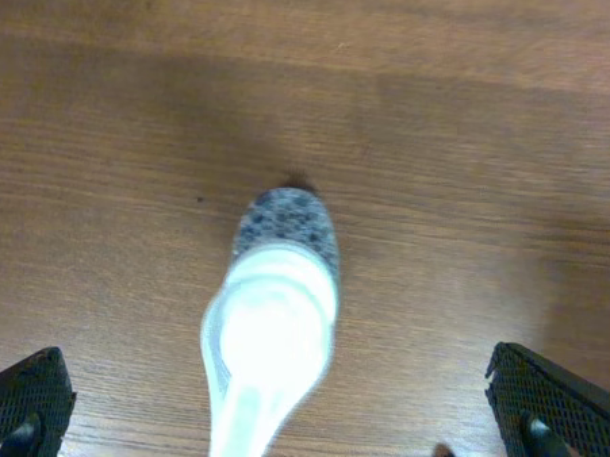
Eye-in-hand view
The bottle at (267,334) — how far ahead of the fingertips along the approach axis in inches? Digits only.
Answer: 0.8
